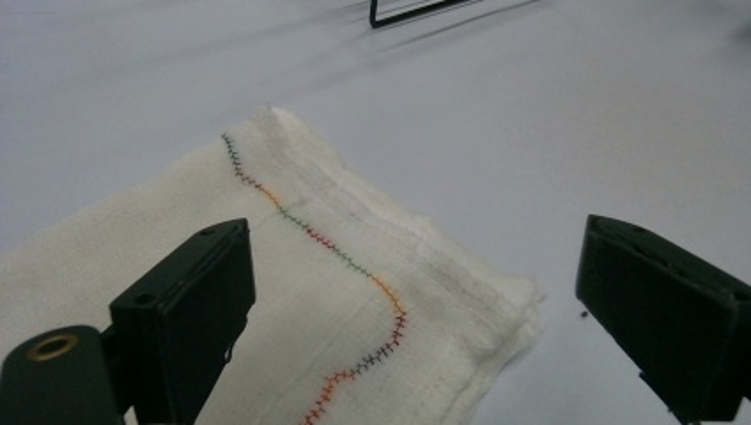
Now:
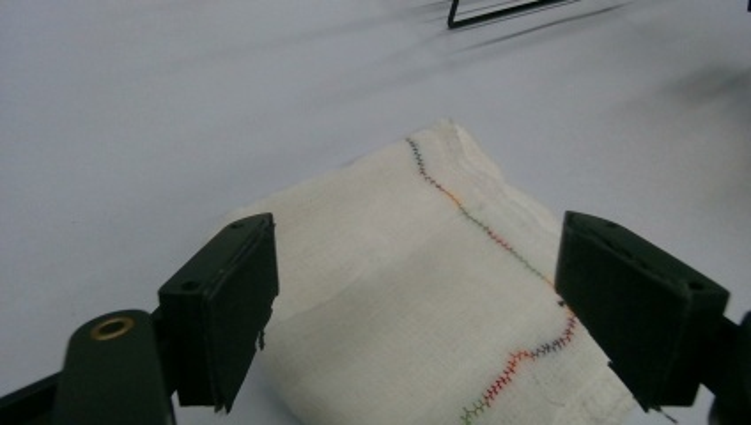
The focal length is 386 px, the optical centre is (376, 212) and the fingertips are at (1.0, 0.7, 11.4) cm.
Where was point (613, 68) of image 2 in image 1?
[546, 56]
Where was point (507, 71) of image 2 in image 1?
[435, 67]
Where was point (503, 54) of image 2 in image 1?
[431, 49]
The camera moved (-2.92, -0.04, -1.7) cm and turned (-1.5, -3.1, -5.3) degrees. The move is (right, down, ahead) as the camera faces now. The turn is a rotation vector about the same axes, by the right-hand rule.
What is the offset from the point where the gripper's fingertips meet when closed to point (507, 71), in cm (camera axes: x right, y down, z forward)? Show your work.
In image 1: (435, 67)
Lens distortion: small
Without the rotation = (435, 67) rotated by (1.5, 3.1, 5.3) degrees = (471, 61)
Parallax in x = 471 - 507 = -36 px
Pixels from centre = 471 - 376 = 95 px
Depth = (focal length * move right - pixels from centre * move ahead) / parallax = (386 * (-2.92) - 95 * (-1.7)) / (-36) = (-1127.12 - (-161.5)) / (-36) = -965.62 / (-36) = 26.8 cm
Right of the camera = (x - centre x) * depth / focal length = (507 - 376) * 26.8 / 386 = 9.1 cm
Down from the camera = (y - centre y) * depth / focal length = (71 - 212) * 26.8 / 386 = -9.8 cm
From the fingertips = (right, down, depth) - fingertips = (9.1, -9.8, 26.8) - (1.0, 0.7, 11.4) = (8.1, -10.5, 15.4) cm
Would the fingertips close on that exact spot? no
